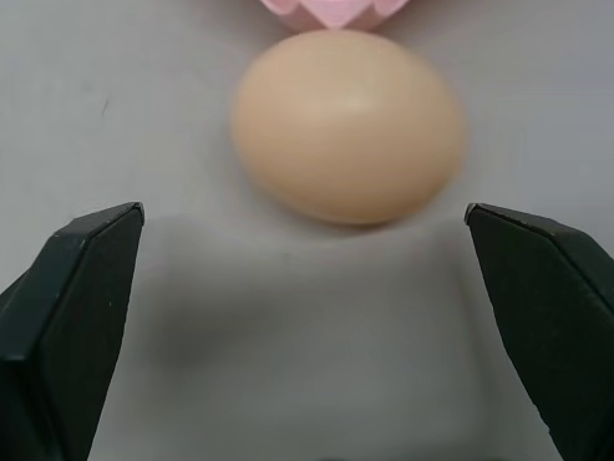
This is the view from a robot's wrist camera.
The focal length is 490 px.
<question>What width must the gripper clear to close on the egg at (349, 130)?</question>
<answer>I'd estimate 4.7 centimetres.</answer>
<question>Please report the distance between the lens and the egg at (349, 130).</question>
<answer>Somewhere near 8.9 centimetres.</answer>
